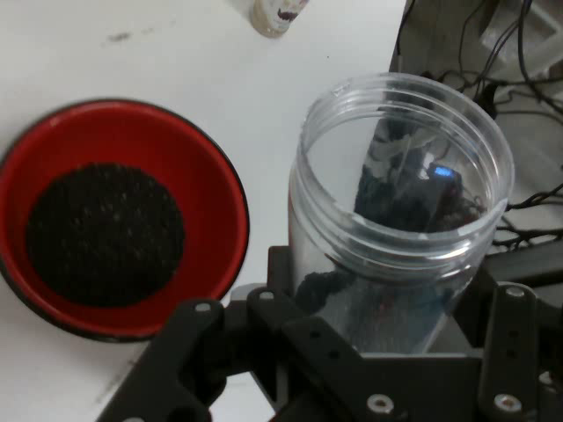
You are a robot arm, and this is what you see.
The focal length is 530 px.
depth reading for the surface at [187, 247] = 38.4 cm.
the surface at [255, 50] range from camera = 48.3 cm.
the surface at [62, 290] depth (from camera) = 33.4 cm.
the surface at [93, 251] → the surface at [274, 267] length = 20.9 cm.
